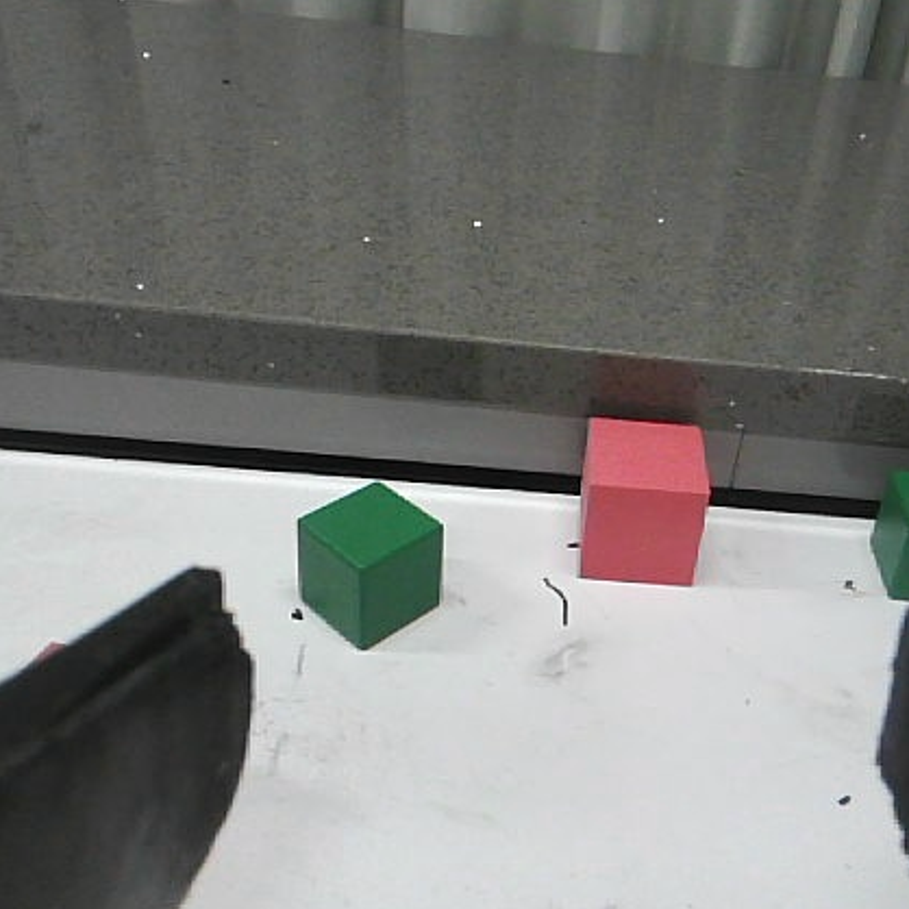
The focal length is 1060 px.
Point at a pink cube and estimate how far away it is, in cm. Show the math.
Location: (646, 486)
Opposite edges: (638, 582), (651, 423)
Span in the image = sqrt((651 - 638)**2 + (582 - 423)**2) = 160 px
Actual span ~ 8.1 cm
Distance from the camera = focal length * actual span / span in the image = 1060 * 8.1 / 160 = 53.7 cm
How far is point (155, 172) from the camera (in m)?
0.69
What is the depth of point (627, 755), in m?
0.45
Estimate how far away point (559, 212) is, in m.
0.71
